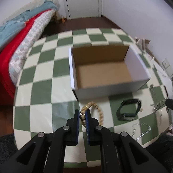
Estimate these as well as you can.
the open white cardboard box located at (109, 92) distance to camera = 18.3cm
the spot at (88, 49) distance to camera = 20.6cm
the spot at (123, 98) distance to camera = 20.5cm
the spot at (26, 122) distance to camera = 17.6cm
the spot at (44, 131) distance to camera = 16.9cm
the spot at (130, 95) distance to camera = 20.8cm
